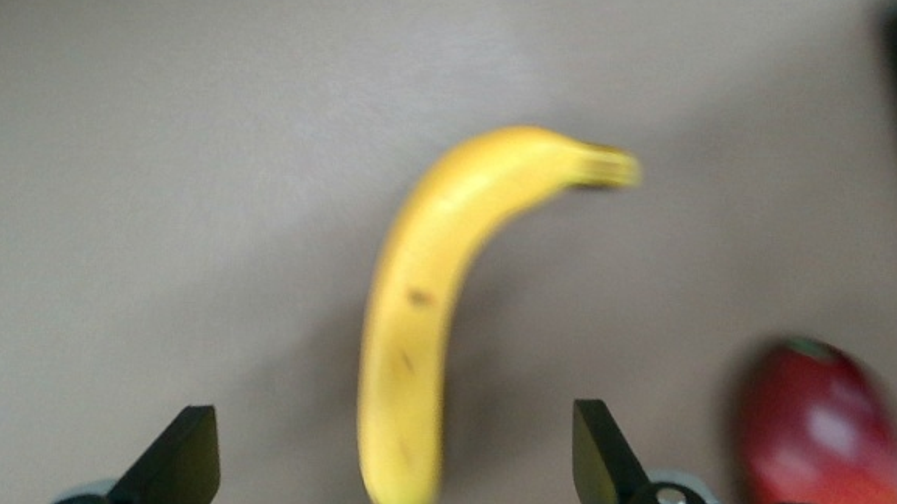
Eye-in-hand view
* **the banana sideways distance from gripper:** 3.9 cm to the right
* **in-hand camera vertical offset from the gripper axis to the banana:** 6.2 cm up
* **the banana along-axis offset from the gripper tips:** 9.6 cm
